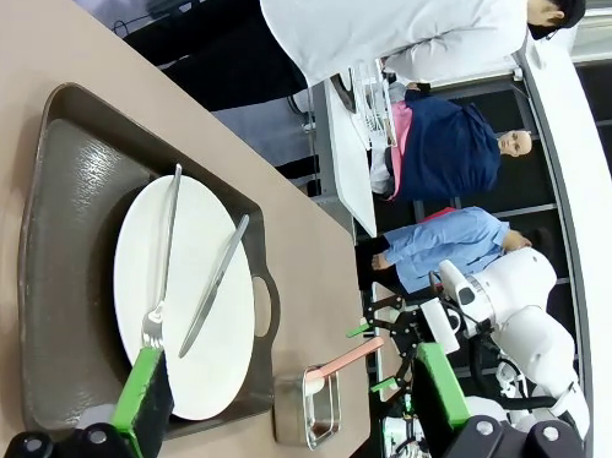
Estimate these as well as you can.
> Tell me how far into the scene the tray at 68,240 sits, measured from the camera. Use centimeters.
32.0 centimeters.
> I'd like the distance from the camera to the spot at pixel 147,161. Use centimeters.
42.8 centimeters.
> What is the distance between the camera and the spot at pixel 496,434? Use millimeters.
89 millimeters.
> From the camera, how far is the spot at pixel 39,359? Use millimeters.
272 millimeters.
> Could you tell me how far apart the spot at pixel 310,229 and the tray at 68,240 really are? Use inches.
25.5 inches.
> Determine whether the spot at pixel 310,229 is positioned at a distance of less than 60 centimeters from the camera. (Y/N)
N.
